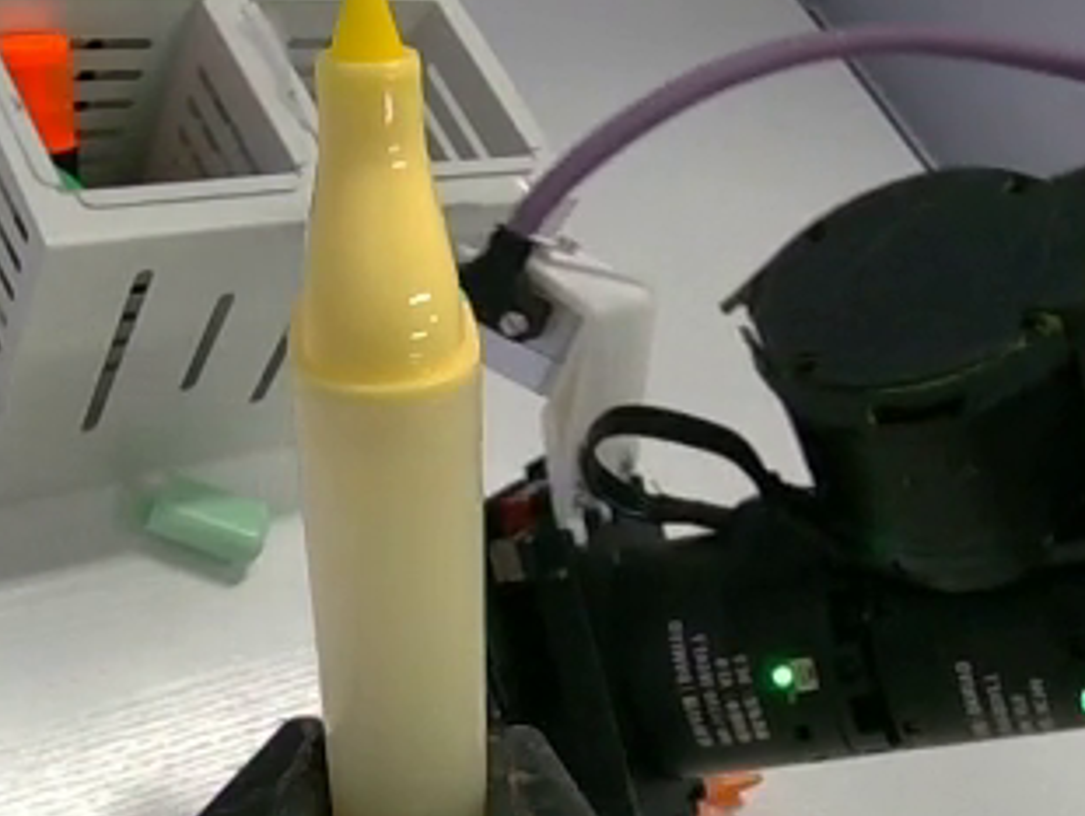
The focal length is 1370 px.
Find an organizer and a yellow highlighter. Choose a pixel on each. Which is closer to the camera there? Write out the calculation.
Organizer: pixel (120, 299), depth: about 38.8 cm
Yellow highlighter: pixel (383, 344), depth: about 9.5 cm
Compare the depths: 9.5 < 38.8
Closer: yellow highlighter
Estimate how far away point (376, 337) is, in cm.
9.5
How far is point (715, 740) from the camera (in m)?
0.302
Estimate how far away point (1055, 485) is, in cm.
24.0
